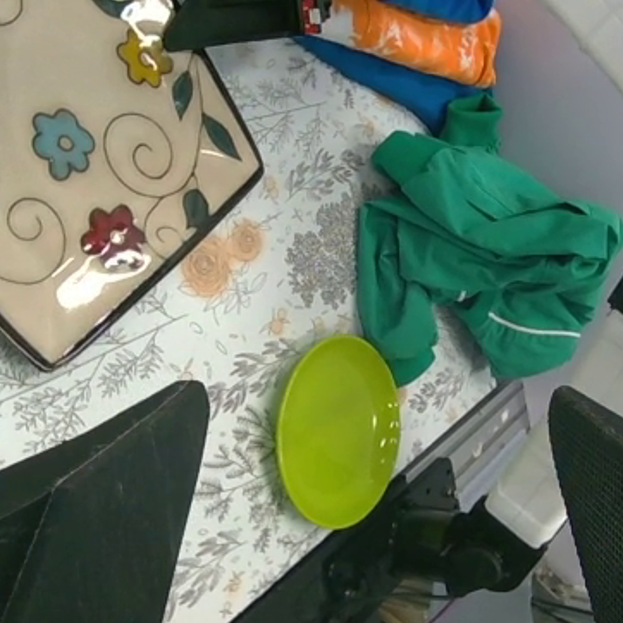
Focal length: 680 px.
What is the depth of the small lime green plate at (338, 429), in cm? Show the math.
Physical size ≈ 15.0 cm
Opposite edges: (337, 336), (337, 529)
Size in pixels = 529 − 336 = 193 px
Distance from the camera = focal length × physical size / size in pixels = 680 × 15.0 / 193 = 52.8 cm
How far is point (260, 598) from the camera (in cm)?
48.3
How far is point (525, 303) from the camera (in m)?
0.692
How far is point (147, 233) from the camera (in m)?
0.416
